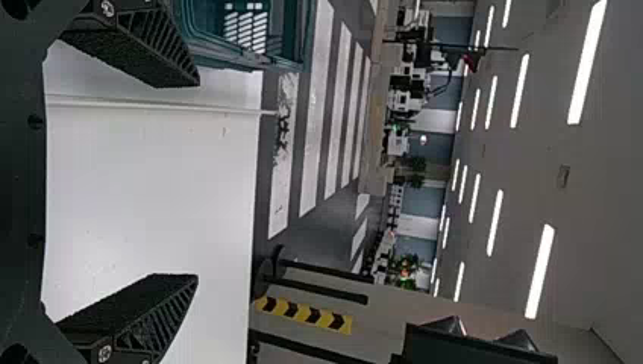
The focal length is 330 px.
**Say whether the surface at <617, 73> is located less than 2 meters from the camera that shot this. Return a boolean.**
false

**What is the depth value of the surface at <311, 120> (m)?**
around 3.413 meters

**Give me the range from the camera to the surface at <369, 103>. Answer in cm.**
around 662.4 centimeters

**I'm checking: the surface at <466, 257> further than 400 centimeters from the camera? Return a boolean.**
true

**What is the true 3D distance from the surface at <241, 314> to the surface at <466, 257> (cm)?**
around 854.7 centimeters

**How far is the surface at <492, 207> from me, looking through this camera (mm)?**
around 6509 millimeters

